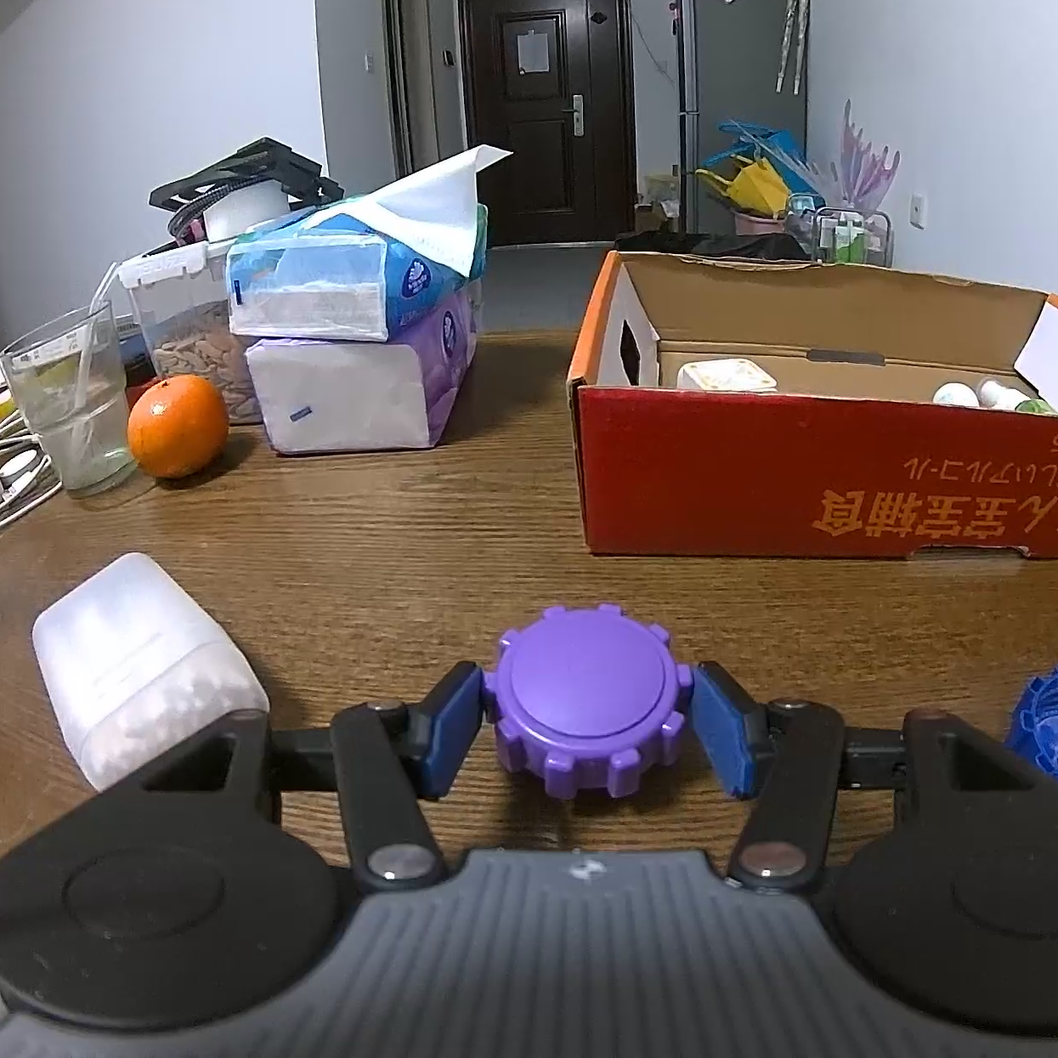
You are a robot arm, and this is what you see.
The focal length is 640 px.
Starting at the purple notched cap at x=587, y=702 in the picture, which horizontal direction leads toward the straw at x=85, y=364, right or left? left
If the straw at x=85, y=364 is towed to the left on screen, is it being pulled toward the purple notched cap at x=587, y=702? no
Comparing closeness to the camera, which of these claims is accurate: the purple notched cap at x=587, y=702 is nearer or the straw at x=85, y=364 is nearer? the purple notched cap is nearer
